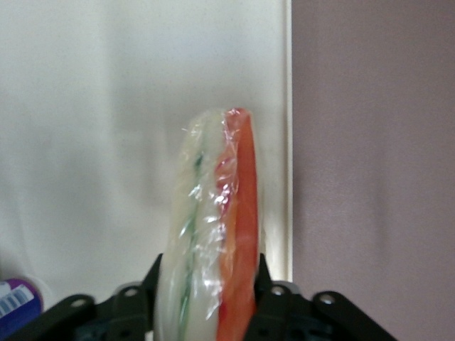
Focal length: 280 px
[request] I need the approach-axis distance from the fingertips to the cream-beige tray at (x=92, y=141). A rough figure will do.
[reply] 70mm
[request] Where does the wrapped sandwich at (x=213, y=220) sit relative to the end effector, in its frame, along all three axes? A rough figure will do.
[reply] Right 2mm; up 36mm; back 31mm
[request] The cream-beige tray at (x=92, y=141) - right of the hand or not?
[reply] No
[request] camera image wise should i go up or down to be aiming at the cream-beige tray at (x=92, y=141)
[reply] Up
